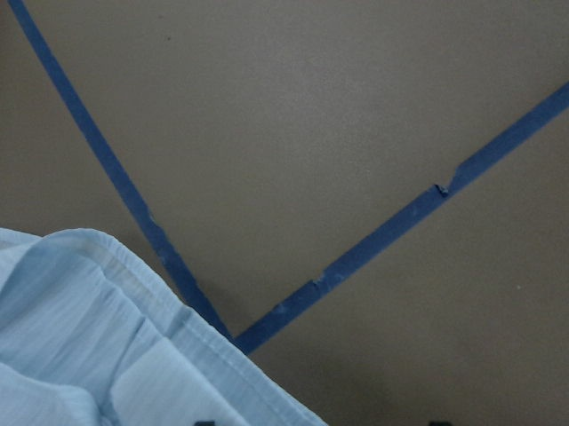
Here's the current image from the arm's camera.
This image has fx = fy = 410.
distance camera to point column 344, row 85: 22.6 cm
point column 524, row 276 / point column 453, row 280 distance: 2.9 cm
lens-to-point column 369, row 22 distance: 23.6 cm
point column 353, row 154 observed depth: 21.1 cm
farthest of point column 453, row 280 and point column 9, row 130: point column 9, row 130
